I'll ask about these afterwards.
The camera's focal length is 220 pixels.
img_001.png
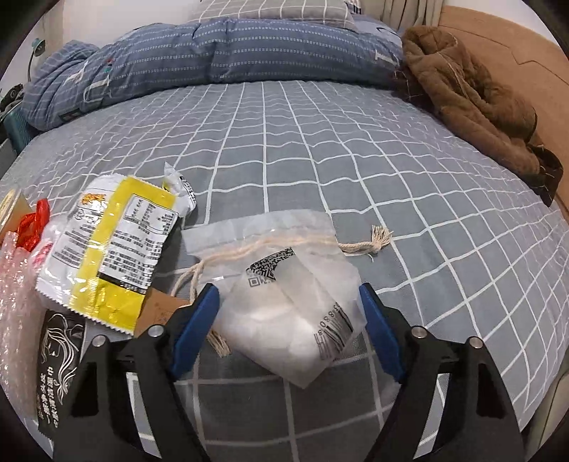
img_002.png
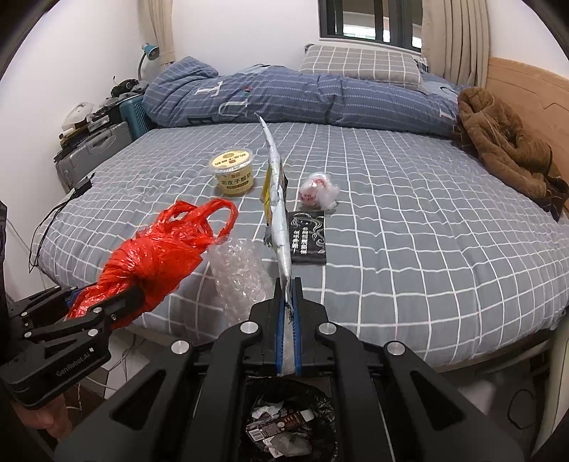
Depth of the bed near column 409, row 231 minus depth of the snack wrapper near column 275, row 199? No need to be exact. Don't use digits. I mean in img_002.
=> nineteen centimetres
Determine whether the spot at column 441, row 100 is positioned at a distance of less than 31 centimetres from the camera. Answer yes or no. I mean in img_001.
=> no
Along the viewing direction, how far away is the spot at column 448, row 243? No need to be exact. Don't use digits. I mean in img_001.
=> sixteen centimetres
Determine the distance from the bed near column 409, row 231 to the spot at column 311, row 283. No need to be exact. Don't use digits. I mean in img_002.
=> nineteen centimetres
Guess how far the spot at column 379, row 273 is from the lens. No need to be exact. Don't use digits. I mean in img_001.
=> fourteen centimetres
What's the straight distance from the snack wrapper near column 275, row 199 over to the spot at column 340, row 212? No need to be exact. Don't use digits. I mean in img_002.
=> twenty-five centimetres
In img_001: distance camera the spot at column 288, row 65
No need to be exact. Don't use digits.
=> forty-nine centimetres
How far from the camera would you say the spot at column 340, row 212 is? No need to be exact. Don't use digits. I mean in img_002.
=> thirty-six centimetres
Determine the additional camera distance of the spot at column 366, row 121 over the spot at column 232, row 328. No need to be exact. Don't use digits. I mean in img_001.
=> twenty-three centimetres
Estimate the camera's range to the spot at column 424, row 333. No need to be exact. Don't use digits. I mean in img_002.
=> twenty-one centimetres
